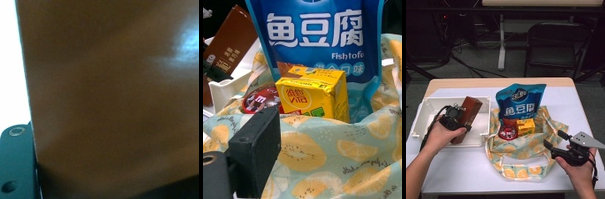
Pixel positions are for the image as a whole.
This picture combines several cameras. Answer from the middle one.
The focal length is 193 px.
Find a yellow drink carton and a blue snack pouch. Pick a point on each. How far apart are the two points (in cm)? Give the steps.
Yellow drink carton: pixel (315, 93), depth ≈ 18.0 cm
Blue snack pouch: pixel (323, 40), depth ≈ 21.0 cm
Gap in the image plane ≈ 6.0 cm
Depth gap = 21.0 - 18.0 = 3.0 cm
Distance = √(gap in the image plane² + depth gap²) = √(6.0² + 3.0²) = 6.7 cm
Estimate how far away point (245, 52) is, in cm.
33.9
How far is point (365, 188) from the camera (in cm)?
15.0
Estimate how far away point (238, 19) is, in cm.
30.9
